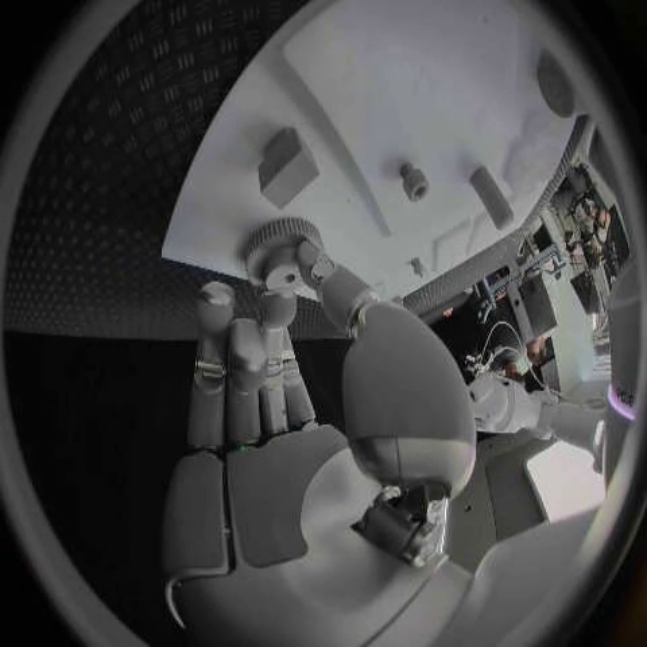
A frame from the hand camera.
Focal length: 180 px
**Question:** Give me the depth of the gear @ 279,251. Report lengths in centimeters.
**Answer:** About 11.8 cm

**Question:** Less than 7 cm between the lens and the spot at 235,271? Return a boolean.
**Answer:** False

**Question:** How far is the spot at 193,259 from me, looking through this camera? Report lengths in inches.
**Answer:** About 4.1 in

